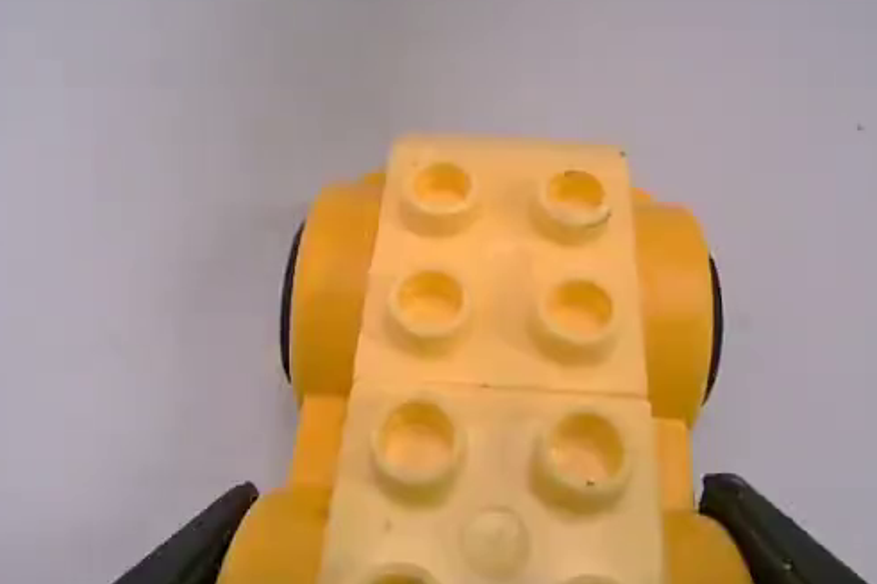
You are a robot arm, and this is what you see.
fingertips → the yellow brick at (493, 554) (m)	0.03
